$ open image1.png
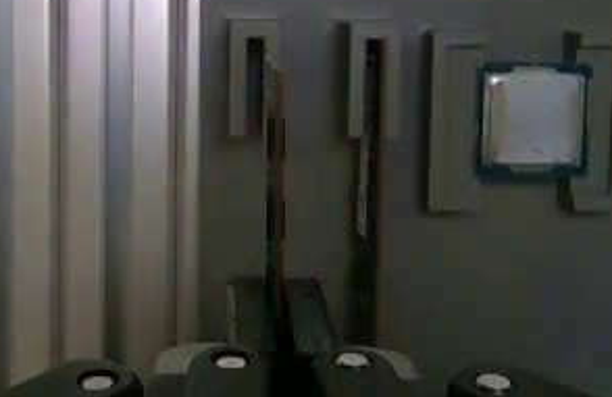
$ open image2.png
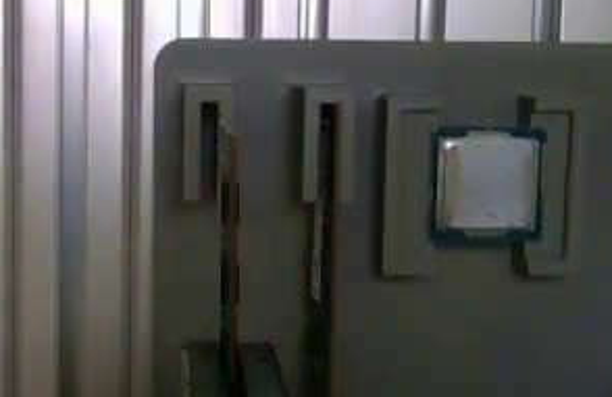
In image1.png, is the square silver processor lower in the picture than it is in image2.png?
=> No.
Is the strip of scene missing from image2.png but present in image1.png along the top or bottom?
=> Bottom.
